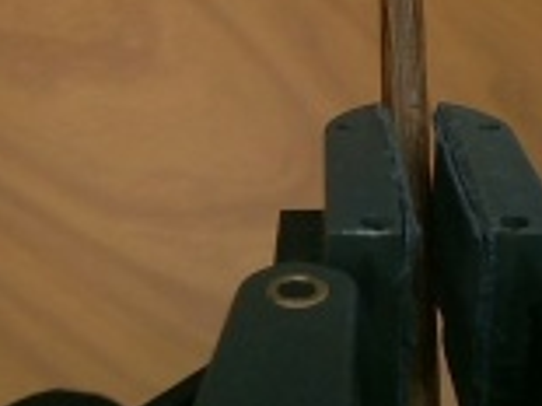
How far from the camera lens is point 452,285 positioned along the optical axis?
0.09m

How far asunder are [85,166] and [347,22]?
7.7 cm

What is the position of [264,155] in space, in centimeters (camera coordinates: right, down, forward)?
(-0.1, -1.2, 18.7)

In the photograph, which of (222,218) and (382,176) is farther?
(222,218)

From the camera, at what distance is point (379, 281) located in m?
0.08

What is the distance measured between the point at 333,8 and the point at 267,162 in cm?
4.9

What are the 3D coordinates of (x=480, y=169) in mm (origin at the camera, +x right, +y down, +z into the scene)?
(24, -4, 86)

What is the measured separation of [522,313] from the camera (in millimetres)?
76

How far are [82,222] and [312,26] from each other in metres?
0.08

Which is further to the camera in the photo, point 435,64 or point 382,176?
point 435,64

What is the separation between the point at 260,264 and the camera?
176 mm

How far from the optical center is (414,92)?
10.5cm

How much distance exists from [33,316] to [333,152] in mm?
108

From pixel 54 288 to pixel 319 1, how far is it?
0.324 ft

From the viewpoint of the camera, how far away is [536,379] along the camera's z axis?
0.254ft

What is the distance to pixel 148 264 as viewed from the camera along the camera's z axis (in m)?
0.18

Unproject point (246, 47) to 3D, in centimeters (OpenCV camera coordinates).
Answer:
(-0.6, -4.1, 19.9)

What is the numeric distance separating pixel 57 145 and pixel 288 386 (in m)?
0.14

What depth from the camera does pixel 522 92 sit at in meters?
0.19

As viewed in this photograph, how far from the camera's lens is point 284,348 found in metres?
0.07
